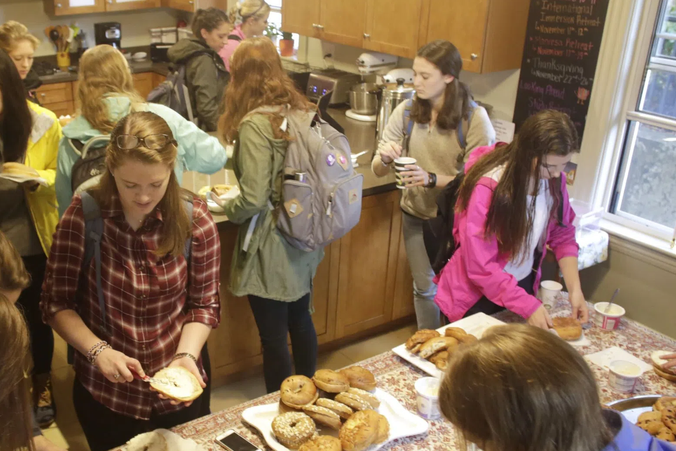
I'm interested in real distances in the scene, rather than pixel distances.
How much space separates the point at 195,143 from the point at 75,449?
1.43 metres

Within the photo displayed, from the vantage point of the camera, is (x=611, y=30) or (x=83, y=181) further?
(x=611, y=30)

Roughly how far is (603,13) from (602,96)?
0.38 meters

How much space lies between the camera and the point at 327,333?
3778 mm

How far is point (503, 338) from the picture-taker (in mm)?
1167

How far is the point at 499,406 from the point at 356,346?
2889 mm

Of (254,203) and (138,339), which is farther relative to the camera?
(254,203)

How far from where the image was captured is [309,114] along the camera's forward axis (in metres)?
2.63

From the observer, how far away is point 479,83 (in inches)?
169

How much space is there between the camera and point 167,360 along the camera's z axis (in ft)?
6.51

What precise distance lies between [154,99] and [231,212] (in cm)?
192

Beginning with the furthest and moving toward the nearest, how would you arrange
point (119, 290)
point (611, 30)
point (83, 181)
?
point (611, 30) > point (83, 181) > point (119, 290)

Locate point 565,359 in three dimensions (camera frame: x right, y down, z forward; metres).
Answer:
(0.33, 0.20, 1.15)

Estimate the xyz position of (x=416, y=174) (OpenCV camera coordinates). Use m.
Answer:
(0.31, -0.21, 3.13)

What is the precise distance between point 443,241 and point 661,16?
139cm

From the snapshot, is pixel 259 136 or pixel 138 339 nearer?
pixel 138 339

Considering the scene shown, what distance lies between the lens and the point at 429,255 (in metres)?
3.56

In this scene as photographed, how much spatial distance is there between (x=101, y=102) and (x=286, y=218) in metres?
0.82

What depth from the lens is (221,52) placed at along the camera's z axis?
4.27m

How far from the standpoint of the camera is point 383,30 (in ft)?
14.3

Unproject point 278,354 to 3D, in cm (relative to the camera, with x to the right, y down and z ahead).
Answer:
(-24, 50, 280)

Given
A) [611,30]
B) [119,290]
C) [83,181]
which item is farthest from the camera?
[611,30]

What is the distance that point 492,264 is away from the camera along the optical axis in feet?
8.36
